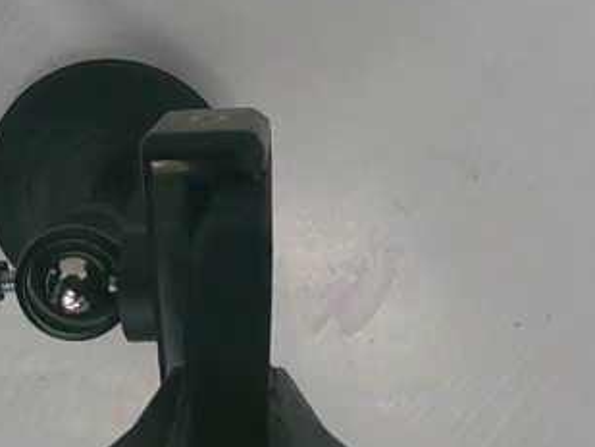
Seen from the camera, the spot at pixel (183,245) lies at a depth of 5.9 inches.
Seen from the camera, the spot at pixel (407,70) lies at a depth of 13.8 inches.
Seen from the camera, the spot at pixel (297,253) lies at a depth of 14.0 inches.
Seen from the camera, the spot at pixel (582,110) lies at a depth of 14.5 inches.
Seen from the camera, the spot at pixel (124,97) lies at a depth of 12.4 inches.
